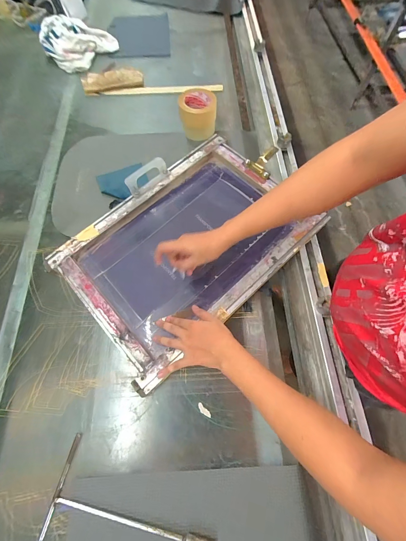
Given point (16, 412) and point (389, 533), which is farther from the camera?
point (16, 412)

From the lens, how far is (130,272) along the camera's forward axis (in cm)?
60.8

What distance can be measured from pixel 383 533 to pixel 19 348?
0.652 metres

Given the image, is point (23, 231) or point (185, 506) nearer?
point (185, 506)

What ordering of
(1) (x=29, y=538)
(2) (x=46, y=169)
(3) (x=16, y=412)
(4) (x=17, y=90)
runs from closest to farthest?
(1) (x=29, y=538)
(3) (x=16, y=412)
(2) (x=46, y=169)
(4) (x=17, y=90)

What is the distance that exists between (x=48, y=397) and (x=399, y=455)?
1201 millimetres

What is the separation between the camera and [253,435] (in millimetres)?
486

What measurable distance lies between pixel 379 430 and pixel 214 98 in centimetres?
132.5

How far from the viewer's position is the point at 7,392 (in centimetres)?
51.2

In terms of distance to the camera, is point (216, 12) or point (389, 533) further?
point (216, 12)

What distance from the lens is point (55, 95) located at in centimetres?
87.2

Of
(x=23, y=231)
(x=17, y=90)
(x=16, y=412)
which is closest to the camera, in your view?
(x=16, y=412)

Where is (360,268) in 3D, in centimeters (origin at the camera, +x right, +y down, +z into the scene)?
(21.7, -0.3, 35.3)

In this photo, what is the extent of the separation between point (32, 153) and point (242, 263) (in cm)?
69.7

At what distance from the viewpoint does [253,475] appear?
45.6 cm

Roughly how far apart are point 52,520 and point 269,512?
361mm

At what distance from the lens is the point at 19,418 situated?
0.487 metres

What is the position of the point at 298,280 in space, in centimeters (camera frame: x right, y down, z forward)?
(23.1, 2.5, 62.1)

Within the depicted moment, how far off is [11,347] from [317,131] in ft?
6.521

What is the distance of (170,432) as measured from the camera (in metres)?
0.492

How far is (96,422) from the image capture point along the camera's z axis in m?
0.494

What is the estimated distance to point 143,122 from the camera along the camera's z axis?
84.6 cm

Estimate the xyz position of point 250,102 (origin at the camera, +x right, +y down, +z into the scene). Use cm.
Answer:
(15.9, -55.9, 85.2)
